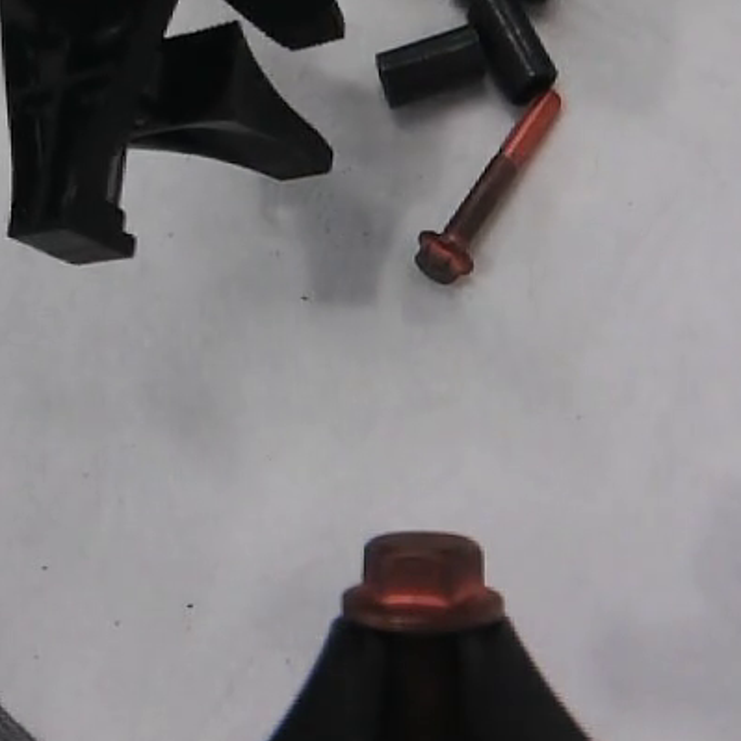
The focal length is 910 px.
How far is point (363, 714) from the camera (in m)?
0.090
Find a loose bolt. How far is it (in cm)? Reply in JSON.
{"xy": [487, 190], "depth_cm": 29.9}
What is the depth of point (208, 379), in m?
0.306
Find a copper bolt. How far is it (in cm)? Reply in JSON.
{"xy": [424, 572], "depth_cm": 10.4}
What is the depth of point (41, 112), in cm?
17.3
